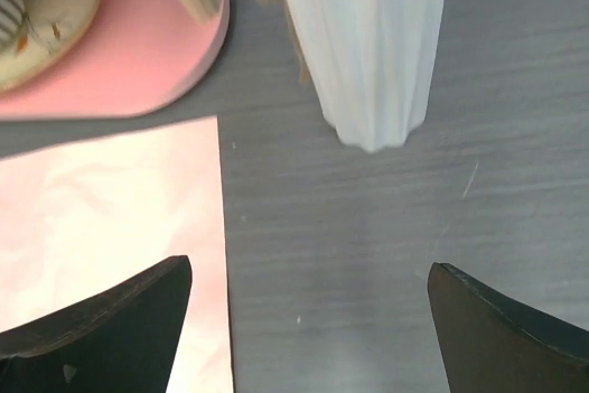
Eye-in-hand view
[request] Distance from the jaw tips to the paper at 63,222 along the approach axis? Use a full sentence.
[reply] The gripper's remaining advance to be level with the paper at 63,222 is 15.6cm.
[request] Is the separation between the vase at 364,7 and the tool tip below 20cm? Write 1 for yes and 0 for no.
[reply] 1
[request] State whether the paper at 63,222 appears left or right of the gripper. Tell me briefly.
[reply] Measured against the claw, the paper at 63,222 lies left.
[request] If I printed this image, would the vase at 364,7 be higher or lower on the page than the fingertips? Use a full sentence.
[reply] The vase at 364,7 is higher in the image.
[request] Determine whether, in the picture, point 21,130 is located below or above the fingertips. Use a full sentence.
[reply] Point 21,130 appears above the fingertips in the picture.
